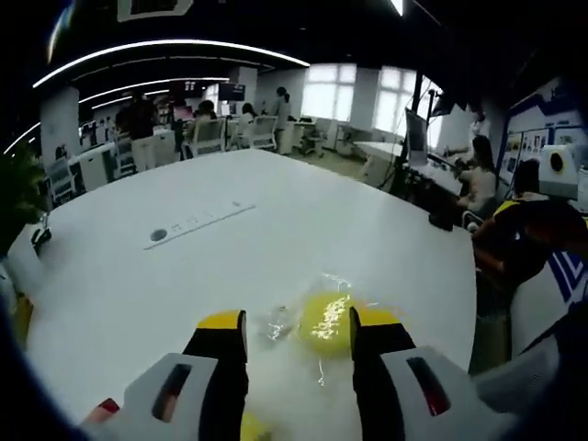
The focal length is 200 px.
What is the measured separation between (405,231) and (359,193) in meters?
0.235

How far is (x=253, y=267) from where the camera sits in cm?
30.9

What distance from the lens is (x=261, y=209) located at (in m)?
0.472

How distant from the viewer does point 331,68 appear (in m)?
4.134

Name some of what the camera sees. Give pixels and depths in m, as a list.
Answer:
- white worktop [185, 276]: 0.269 m

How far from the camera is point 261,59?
14.484ft

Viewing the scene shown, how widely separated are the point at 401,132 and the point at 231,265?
4.826m

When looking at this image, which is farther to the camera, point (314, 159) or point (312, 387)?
point (314, 159)

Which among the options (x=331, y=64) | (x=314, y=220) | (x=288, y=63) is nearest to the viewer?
(x=314, y=220)

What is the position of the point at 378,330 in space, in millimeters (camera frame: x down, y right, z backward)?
(51, 37, -75)

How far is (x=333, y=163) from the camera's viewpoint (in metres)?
4.139

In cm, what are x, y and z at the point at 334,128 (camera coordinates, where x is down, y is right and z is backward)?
(-242.9, 97.6, -465.7)

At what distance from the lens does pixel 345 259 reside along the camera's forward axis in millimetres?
350

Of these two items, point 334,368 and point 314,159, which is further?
point 314,159

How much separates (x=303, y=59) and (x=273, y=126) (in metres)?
3.348

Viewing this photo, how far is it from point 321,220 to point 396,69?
5.114m

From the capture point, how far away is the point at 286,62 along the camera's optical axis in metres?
4.578

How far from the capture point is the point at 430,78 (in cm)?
47.7
